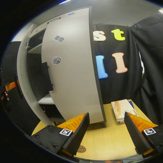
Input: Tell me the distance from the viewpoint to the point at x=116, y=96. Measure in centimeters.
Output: 84.3 cm
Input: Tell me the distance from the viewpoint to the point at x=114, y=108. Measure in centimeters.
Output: 56.3 cm
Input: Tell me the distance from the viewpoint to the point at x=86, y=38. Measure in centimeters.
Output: 29.0 cm
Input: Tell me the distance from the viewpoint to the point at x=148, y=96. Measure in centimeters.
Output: 59.2 cm
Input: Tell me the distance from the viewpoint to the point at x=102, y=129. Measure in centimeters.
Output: 46.8 cm
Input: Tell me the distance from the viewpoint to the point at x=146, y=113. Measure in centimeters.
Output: 57.5 cm
